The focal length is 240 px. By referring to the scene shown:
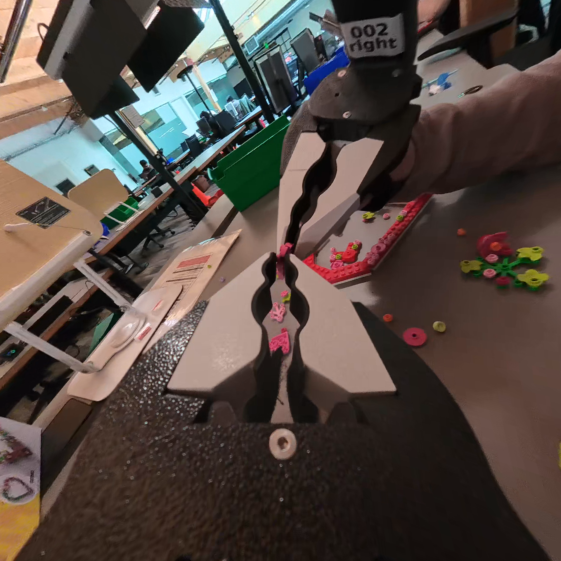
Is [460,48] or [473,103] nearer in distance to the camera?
[473,103]

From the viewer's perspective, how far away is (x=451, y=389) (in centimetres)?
15.4

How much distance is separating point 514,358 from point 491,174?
0.604ft

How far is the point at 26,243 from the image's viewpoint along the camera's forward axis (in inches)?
13.80

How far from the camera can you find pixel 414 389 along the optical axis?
64 millimetres

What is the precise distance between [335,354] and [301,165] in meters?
0.147

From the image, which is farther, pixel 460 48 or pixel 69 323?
pixel 69 323

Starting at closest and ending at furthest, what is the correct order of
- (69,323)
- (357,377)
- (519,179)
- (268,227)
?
(357,377) < (519,179) < (268,227) < (69,323)

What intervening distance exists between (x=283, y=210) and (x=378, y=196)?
8.0cm

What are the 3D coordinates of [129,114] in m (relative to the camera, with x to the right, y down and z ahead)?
(-2.871, -3.137, 4.461)

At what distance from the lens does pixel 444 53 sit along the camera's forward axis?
2.605ft

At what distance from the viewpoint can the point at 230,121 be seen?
14.439ft

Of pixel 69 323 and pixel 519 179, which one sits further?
pixel 69 323

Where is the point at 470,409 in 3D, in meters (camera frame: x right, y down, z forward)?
(0.115, 0.079, 0.143)

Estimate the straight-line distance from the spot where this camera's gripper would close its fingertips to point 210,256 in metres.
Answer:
0.385

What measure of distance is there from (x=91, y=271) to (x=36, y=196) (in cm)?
15.1

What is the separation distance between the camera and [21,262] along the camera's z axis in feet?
1.088

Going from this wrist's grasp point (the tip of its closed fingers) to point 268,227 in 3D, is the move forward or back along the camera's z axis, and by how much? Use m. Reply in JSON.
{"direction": "forward", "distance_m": 0.315}

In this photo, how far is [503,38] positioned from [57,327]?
8.481 ft

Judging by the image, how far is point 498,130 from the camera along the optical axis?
0.206m

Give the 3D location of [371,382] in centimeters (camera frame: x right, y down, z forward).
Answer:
(2.6, 2.9, 6.6)

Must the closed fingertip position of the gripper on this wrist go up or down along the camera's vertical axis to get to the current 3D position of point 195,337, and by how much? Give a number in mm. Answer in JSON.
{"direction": "down", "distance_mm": 34}

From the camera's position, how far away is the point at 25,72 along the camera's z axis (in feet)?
13.790

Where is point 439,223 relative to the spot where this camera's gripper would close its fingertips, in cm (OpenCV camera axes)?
(17.2, -4.7, 10.3)

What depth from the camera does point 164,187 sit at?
2.164 m

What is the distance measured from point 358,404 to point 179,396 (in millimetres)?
47

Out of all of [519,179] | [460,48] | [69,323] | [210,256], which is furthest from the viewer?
[69,323]
